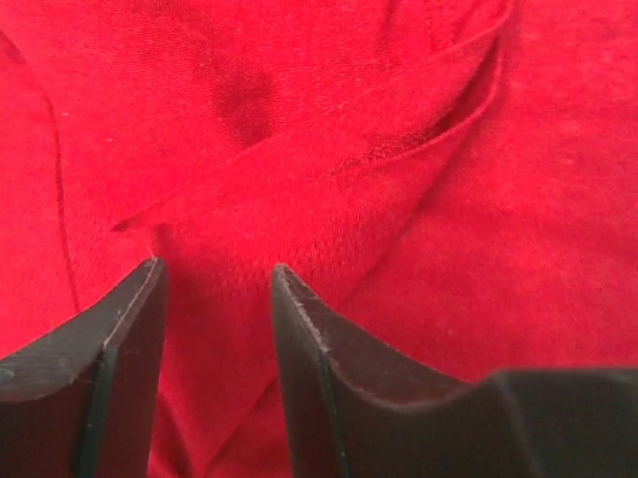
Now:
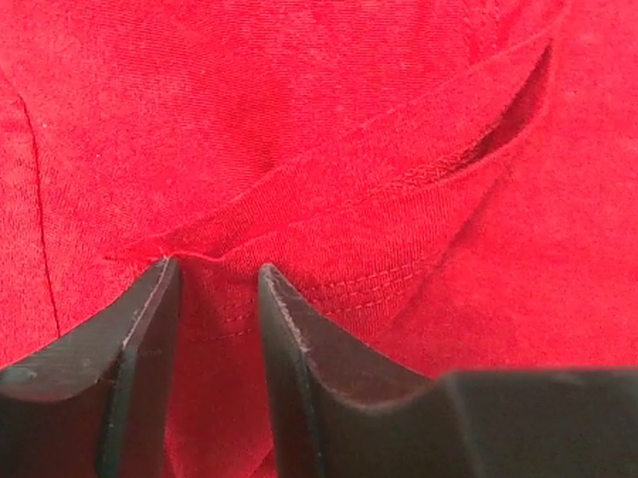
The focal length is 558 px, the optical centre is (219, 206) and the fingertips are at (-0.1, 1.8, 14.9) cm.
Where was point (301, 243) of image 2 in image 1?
[285, 208]
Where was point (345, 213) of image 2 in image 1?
[323, 181]
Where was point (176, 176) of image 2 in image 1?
[178, 154]
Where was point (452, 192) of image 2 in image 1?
[416, 162]
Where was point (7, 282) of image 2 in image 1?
[30, 251]
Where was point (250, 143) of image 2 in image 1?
[242, 126]
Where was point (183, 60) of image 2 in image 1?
[185, 54]
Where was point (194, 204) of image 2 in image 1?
[193, 178]
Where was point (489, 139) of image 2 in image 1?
[447, 119]
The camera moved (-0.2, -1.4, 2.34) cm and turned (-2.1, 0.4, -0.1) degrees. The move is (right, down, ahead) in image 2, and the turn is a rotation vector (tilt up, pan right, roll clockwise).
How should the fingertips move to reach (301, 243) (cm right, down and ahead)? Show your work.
Match in image 1: (285, 208)
Lens distortion: small
Corrected for the turn = (285, 208) rotated by (2.1, -0.4, 0.1) degrees = (281, 188)
Parallax in y = 188 - 243 = -55 px
Pixels from centre = 188 - 206 = -18 px
Depth = (focal length · move down - pixels from centre · move ahead) / parallax = (558 · (-1.4) - (-18) · 2.34) / (-55) = (-781.2 - (-42.12)) / (-55) = -739.08 / (-55) = 13.4 cm
Right of the camera = (x - centre x) · depth / focal length = (301 - 219) · 13.4 / 558 = 2.0 cm
Down from the camera = (y - centre y) · depth / focal length = (243 - 206) · 13.4 / 558 = 0.9 cm
From the fingertips = (right, down, depth) - fingertips = (2.0, 0.9, 13.4) - (-0.1, 1.8, 14.9) = (2.1, -0.9, -1.5) cm
Between the fingers? maybe
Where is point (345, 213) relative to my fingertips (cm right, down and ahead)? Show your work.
Match in image 1: (323, 181)
Lens distortion: small
Corrected for the turn = (323, 181) rotated by (2.1, -0.4, 0.1) degrees = (319, 161)
Parallax in y = 161 - 213 = -52 px
Pixels from centre = 161 - 206 = -45 px
Depth = (focal length · move down - pixels from centre · move ahead) / parallax = (558 · (-1.4) - (-45) · 2.34) / (-52) = (-781.2 - (-105.3)) / (-52) = -675.9 / (-52) = 13.0 cm
Right of the camera = (x - centre x) · depth / focal length = (345 - 219) · 13.0 / 558 = 2.9 cm
Down from the camera = (y - centre y) · depth / focal length = (213 - 206) · 13.0 / 558 = 0.2 cm
From the fingertips = (right, down, depth) - fingertips = (2.9, 0.2, 13.0) - (-0.1, 1.8, 14.9) = (3.0, -1.6, -1.9) cm
Between the fingers? no
